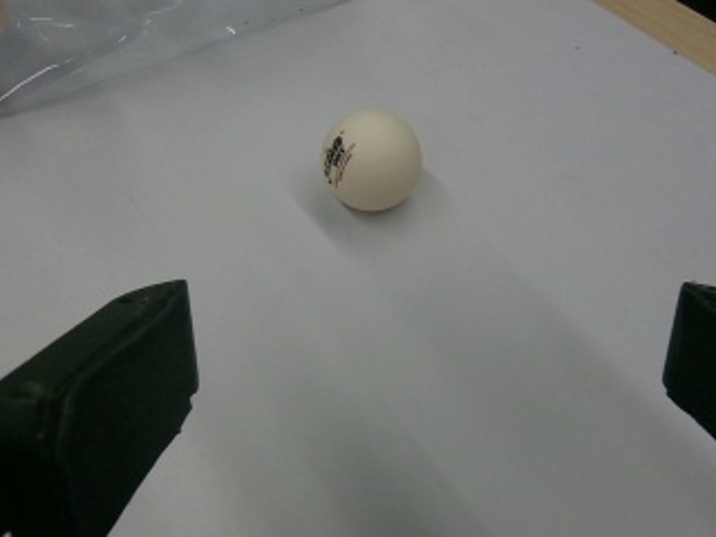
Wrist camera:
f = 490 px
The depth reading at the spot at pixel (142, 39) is 26.3 cm.
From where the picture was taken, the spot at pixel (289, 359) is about 16.8 cm away.
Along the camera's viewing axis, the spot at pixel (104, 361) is 6.4 cm out.
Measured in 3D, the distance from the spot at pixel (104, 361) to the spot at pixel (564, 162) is 21.4 cm.
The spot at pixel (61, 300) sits 17.9 cm from the camera.
